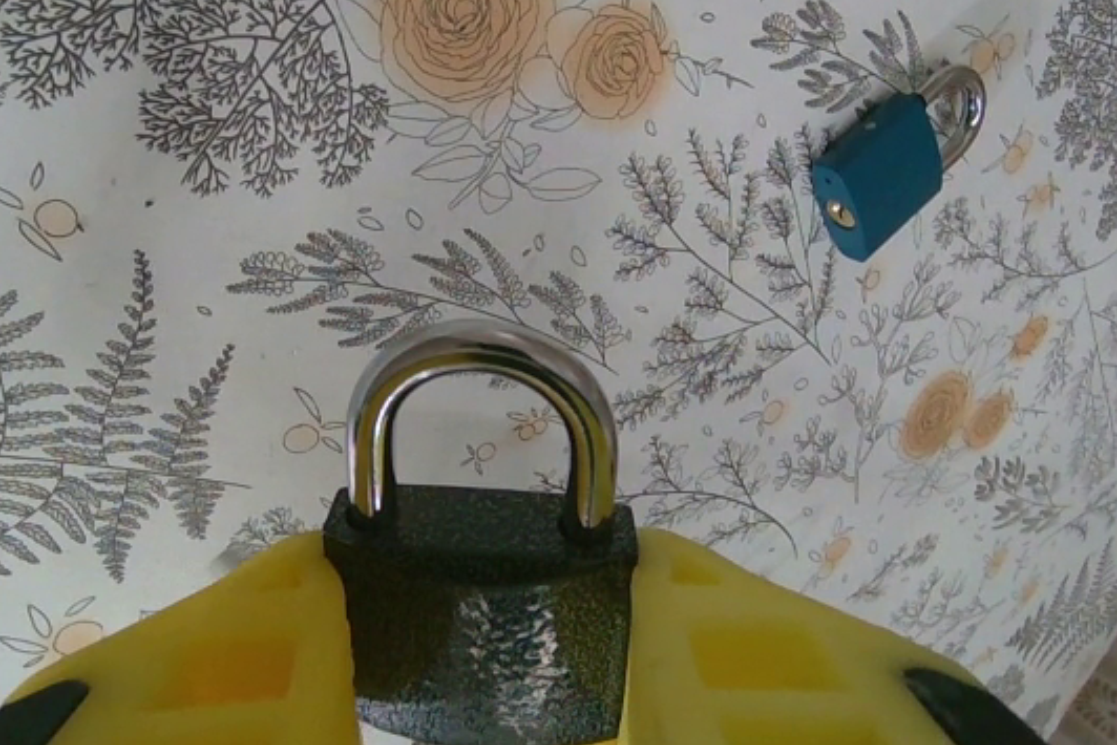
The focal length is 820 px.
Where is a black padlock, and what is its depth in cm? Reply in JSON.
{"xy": [488, 597], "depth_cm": 8.1}
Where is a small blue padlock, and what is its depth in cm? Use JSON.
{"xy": [880, 173], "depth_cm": 23.1}
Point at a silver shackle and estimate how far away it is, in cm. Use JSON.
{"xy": [452, 347], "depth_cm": 8.1}
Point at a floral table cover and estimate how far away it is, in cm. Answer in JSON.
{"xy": [213, 84], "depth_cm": 15.5}
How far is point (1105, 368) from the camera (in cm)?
37.6
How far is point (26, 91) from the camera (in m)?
0.141
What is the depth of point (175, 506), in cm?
18.4
